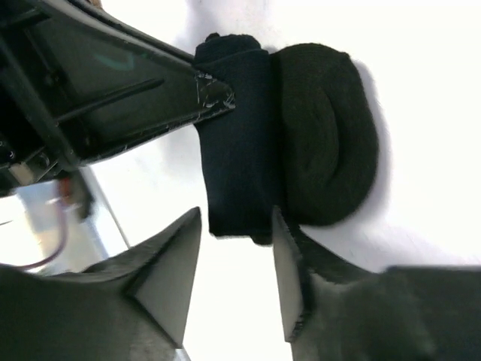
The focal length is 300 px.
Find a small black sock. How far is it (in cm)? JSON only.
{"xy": [239, 141], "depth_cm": 13.8}
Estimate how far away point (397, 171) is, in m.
0.123
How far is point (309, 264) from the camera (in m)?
0.080
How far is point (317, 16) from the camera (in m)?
0.132
